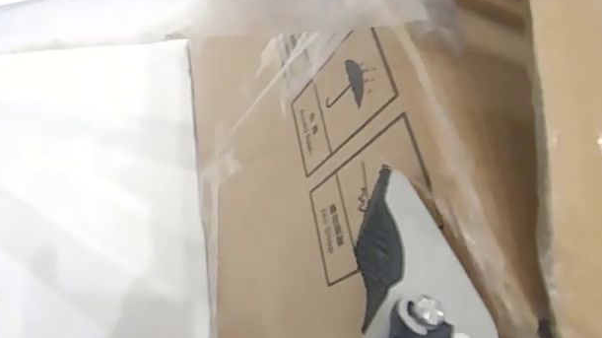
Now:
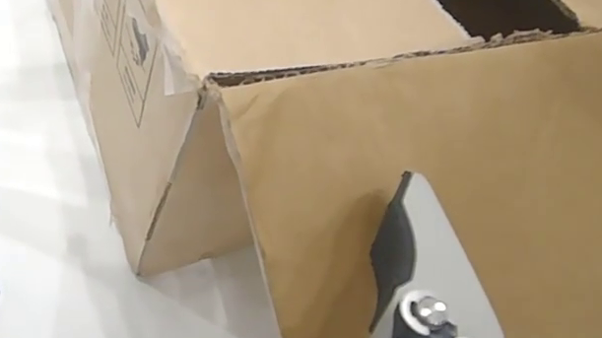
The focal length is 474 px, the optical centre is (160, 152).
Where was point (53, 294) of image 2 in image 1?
out of view
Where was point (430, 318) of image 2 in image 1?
on the gripper
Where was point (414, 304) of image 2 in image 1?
on the gripper
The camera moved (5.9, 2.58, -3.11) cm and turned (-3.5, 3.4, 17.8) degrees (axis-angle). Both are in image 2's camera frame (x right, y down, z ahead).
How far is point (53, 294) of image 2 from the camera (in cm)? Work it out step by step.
In image 1: out of view, so can't triangulate
Estimated depth ≈ 24.3 cm
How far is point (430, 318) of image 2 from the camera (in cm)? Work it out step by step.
In image 1: it moves with the camera, so can't triangulate
Estimated depth ≈ 7.8 cm
